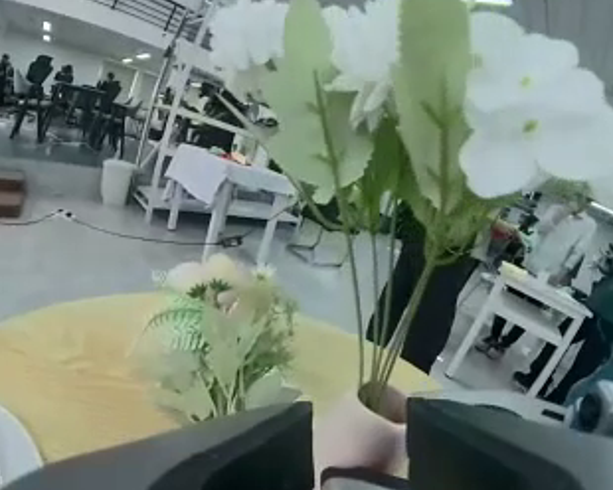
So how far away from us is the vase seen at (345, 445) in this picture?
Approximately 0.123 metres.
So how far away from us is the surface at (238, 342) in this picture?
Approximately 0.205 metres.
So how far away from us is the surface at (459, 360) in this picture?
Approximately 1.593 metres.
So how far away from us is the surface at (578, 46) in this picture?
Approximately 1.715 metres.
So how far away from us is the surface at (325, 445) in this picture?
Approximately 0.130 metres.
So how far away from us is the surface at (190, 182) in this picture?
Approximately 2.076 metres.
